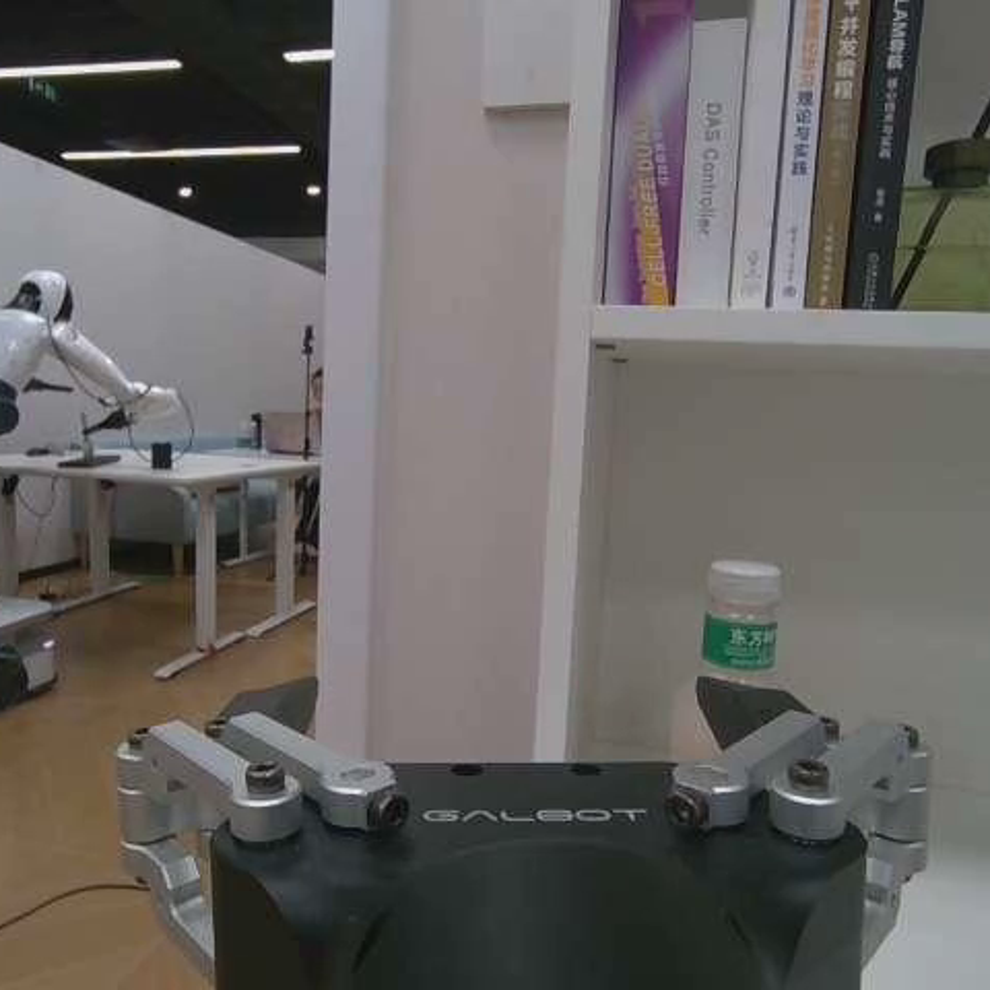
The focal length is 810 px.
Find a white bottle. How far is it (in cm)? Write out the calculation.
Pixel: (741, 586)
Edges: (702, 655), (771, 673)
Apparent span = sqrt((771 - 702)^2 + (673 - 655)^2) = 71 px
True span ≈ 4.0 cm
Depth = focal length * true span / apparent span = 810 * 4.0 / 71 = 45.6 cm
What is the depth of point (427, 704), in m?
0.765
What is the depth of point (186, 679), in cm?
297.9
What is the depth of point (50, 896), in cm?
167.0
